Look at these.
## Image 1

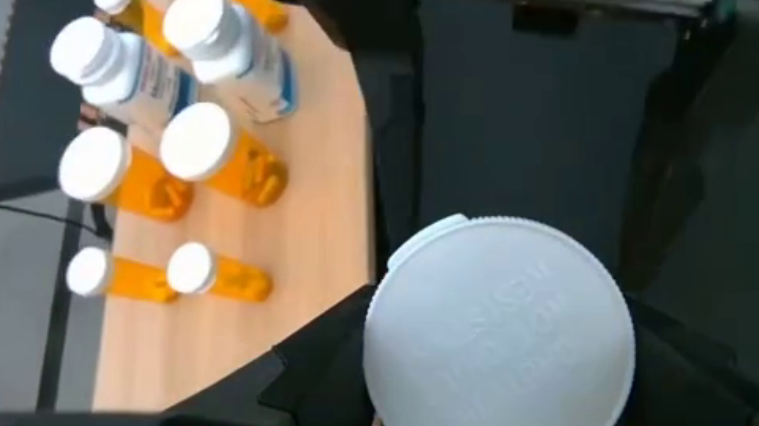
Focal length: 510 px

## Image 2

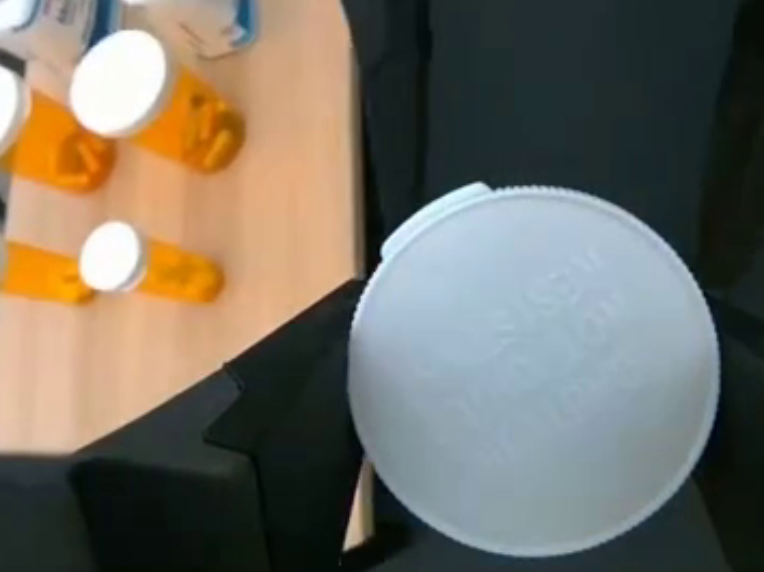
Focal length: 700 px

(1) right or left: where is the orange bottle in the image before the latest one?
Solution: Left.
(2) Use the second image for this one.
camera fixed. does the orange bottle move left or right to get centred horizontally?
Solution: Right.
